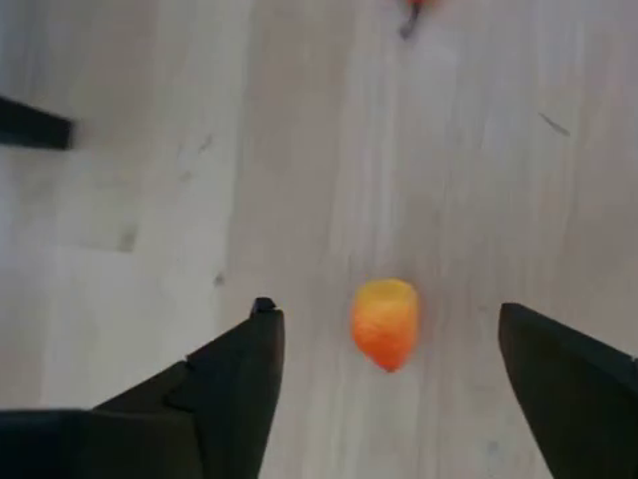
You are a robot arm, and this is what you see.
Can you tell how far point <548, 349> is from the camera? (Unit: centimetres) Approximately 8cm.
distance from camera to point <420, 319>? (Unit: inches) Roughly 7in from the viewpoint.
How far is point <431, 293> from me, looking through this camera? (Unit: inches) Roughly 7in from the viewpoint.
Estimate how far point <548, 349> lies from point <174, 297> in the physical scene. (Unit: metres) They're about 0.17m apart.
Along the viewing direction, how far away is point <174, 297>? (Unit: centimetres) The camera is 20cm from point <174, 297>.
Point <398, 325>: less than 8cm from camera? no
